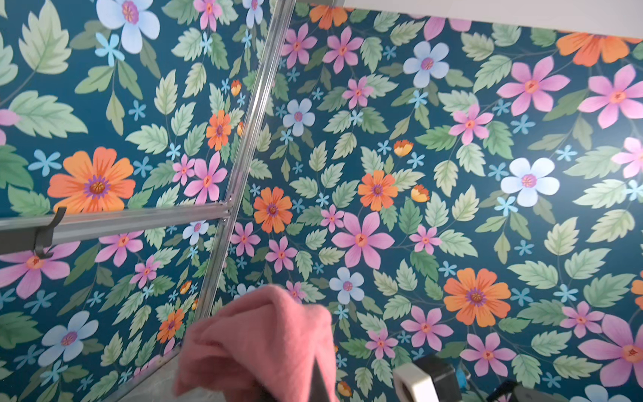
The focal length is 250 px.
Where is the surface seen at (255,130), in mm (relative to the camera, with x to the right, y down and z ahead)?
(-182, -179, 667)

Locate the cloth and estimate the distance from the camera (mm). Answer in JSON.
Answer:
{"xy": [261, 338], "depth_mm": 74}

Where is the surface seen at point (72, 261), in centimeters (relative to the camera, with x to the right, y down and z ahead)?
(-39.9, 9.0, 35.6)

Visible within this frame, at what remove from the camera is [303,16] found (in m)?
0.630

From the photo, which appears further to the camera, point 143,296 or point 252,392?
point 143,296

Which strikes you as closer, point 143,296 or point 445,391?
point 445,391

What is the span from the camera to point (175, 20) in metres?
0.388

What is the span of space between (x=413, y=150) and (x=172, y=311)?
0.711m

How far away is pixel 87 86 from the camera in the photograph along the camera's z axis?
30.4 centimetres

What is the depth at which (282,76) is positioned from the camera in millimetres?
653

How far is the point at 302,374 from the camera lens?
6.7 cm

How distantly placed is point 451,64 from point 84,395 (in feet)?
3.200

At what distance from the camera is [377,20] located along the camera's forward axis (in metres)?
0.587

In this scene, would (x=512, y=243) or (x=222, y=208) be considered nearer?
(x=512, y=243)

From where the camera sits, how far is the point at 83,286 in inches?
15.18

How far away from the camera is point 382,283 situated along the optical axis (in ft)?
2.014

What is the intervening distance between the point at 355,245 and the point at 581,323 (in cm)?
43.3

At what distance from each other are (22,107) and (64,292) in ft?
0.895
